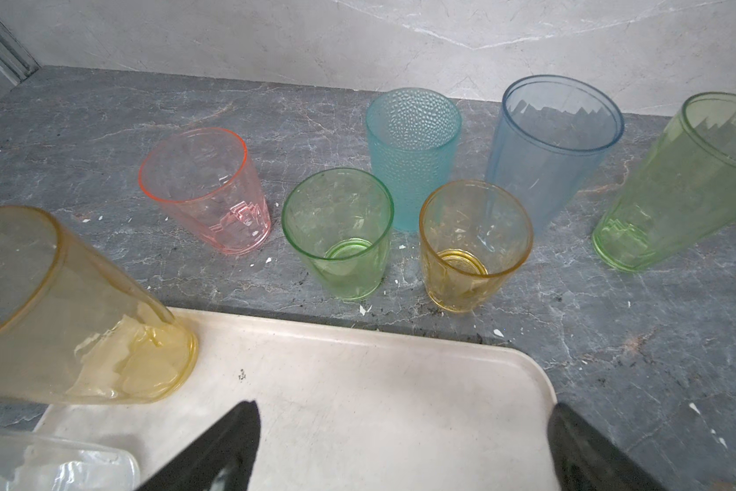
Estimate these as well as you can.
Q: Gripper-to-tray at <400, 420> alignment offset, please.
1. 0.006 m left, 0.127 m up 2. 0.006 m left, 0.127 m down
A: 2.
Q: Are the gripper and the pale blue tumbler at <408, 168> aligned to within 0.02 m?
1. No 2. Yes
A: 1.
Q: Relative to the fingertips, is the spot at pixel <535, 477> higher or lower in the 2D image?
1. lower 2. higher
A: 1.
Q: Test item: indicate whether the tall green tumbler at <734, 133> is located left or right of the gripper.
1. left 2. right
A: 2.
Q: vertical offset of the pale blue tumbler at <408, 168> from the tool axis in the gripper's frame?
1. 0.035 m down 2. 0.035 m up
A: 2.
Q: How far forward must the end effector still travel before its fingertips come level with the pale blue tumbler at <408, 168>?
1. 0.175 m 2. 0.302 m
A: 1.
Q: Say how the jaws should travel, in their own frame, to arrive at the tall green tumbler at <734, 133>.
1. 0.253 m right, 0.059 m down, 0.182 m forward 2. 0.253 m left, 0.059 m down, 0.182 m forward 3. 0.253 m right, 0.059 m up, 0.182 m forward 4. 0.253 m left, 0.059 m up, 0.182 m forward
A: 3.
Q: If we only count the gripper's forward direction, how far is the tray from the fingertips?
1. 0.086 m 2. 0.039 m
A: 1.
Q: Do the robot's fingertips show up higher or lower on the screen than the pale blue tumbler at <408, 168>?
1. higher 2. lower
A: 2.
